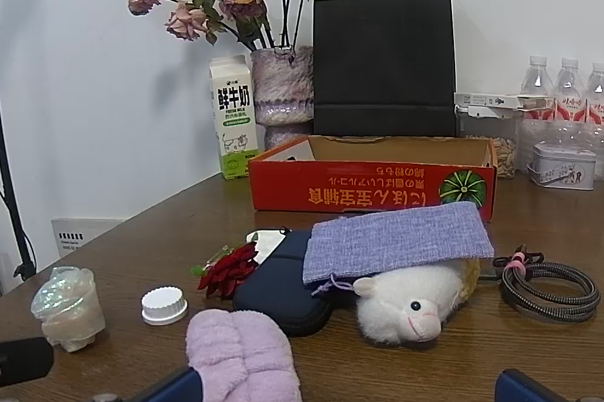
Tell me the width of the plush in the real world. Answer in m. Roughly is fine.
0.05 m
How far from the camera would you say the towel is in m? Roughly is fine.
0.22 m
Estimate the camera's range to the plush. Answer in m. Roughly is fine.
0.30 m
